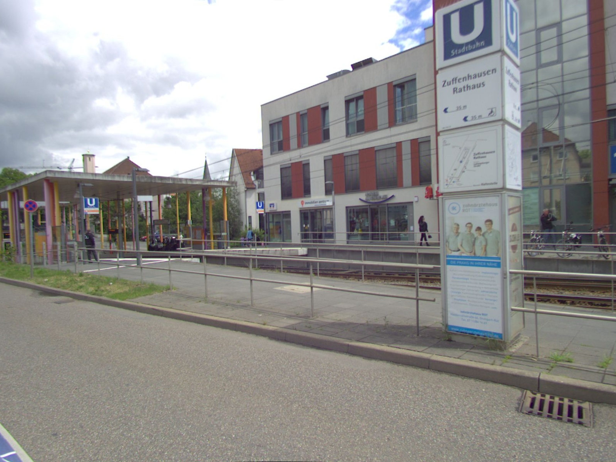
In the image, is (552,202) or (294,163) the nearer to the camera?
(294,163)

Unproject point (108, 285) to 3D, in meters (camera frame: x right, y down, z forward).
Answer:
(-5.79, 1.54, 10.82)

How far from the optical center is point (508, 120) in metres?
4.46

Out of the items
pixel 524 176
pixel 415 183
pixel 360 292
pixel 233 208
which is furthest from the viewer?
pixel 233 208

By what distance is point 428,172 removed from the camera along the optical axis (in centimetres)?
2451

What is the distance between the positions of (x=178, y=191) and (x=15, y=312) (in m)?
25.6

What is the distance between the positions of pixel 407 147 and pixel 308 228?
10104mm

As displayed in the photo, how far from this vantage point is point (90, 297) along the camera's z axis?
9167mm

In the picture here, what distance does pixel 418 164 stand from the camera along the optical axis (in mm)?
24827

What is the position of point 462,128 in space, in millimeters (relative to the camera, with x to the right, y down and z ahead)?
(1839, -1193, 4734)

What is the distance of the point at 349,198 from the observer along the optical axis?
28423 millimetres

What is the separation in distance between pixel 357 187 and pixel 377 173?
6.52 ft

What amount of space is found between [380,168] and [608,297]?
18.3 m

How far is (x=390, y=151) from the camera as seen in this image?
2619 centimetres

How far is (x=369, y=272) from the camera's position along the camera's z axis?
58.0ft

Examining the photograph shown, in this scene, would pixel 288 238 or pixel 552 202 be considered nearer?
pixel 288 238

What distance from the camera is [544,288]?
14.2ft

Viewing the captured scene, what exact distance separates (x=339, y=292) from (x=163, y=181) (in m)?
20.9

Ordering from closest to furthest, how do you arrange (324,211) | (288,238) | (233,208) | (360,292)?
(360,292) < (324,211) < (288,238) < (233,208)

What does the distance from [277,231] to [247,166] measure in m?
16.7

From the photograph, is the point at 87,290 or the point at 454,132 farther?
the point at 87,290

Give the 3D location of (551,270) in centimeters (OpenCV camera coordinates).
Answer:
(252, 40, 417)

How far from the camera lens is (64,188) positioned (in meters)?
26.3
